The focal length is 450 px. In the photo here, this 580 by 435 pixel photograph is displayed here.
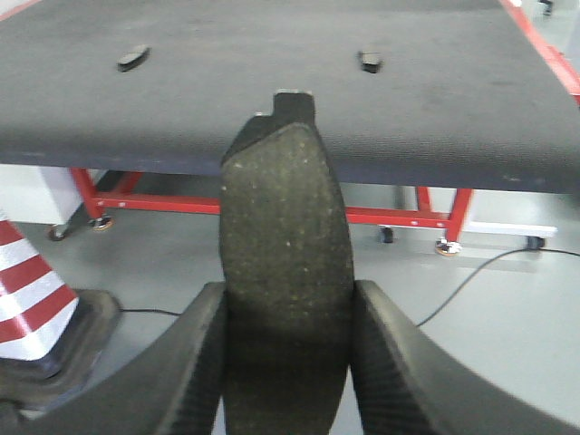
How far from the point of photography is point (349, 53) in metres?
0.877

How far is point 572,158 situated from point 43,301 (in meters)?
1.249

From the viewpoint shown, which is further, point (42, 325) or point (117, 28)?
point (42, 325)

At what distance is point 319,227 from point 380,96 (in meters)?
0.656

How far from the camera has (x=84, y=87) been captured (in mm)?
795

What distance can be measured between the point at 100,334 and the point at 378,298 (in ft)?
4.677

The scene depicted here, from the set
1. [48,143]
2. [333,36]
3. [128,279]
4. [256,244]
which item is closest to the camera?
[256,244]

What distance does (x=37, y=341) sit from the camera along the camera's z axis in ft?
3.893

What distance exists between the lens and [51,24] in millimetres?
1058

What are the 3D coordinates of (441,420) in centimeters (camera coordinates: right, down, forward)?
(2.1, 3.0, 6.3)

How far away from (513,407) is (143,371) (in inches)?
2.37

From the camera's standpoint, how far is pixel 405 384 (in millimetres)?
75

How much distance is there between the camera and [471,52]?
2.812ft

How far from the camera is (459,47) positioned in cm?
88.0

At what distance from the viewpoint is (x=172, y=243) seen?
5.559ft

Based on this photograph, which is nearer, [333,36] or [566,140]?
[566,140]

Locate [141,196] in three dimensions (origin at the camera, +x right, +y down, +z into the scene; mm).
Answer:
(-559, -26, 1700)

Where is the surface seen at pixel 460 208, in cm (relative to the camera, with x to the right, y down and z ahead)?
(57.6, 1.9, 151.1)

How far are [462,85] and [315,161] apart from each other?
0.717 m

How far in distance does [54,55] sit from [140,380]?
1003mm

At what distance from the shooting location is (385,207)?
1.804 m

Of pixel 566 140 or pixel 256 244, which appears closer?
pixel 256 244

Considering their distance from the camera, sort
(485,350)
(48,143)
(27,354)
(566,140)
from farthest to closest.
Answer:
(485,350)
(27,354)
(48,143)
(566,140)
